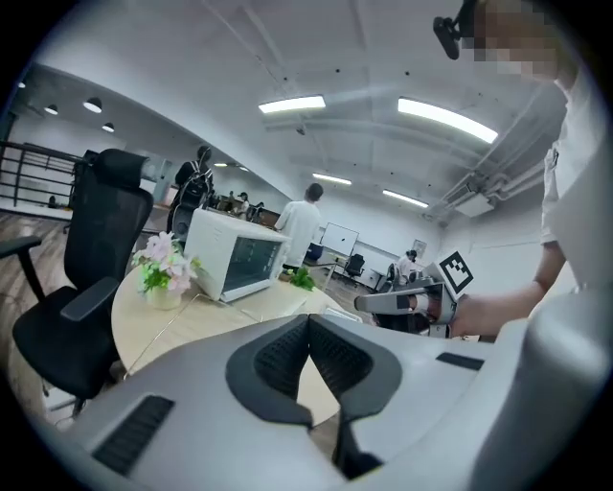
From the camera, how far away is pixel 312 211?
143.7 cm

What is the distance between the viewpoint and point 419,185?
315.4 centimetres

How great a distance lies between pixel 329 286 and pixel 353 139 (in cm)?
363.6

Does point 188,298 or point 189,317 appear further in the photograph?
point 188,298

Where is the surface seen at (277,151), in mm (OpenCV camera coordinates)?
(-913, -2979, 4075)

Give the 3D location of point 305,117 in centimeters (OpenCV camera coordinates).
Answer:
(-2.2, -294.5, 266.9)

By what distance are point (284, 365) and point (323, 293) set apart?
0.887 meters

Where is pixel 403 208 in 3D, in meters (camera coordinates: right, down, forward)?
(3.445, -1.307, 4.444)

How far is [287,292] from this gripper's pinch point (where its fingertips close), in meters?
0.672

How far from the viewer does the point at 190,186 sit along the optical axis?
1406 mm

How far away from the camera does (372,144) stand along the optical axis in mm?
2727

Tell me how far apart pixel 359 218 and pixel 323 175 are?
197.0cm

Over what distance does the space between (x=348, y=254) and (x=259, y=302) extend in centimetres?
468.4

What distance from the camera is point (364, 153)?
3140 millimetres

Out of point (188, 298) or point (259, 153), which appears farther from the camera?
point (259, 153)

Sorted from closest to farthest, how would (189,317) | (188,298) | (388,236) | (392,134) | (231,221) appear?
(189,317), (188,298), (231,221), (392,134), (388,236)

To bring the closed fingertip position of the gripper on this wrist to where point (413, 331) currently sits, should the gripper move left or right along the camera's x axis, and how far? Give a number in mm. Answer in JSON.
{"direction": "right", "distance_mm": 164}

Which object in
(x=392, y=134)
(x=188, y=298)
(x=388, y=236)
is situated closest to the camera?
(x=188, y=298)

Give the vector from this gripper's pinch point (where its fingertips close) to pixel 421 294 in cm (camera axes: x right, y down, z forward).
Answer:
(16.2, 1.9, 6.2)

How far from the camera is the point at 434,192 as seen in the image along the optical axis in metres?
3.020

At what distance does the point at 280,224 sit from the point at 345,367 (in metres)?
1.450

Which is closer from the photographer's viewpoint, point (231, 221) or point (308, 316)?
point (308, 316)

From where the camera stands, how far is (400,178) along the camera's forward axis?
331.5 centimetres

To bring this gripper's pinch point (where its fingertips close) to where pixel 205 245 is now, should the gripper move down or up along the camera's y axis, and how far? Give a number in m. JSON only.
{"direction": "up", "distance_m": 0.052}

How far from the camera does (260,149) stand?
352.7 centimetres

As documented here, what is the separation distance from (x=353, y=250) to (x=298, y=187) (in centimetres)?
337.5

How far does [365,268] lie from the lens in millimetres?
4744
